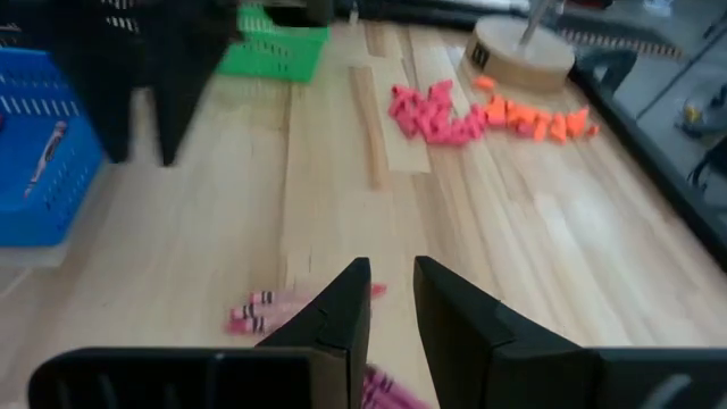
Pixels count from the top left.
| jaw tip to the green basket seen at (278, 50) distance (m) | 0.334 |
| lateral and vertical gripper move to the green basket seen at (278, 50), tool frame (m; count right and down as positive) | [-0.096, -0.073] |
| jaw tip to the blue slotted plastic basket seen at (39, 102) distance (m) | 0.347 |
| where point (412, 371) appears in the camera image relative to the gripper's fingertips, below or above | below |
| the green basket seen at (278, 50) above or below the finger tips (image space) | above |
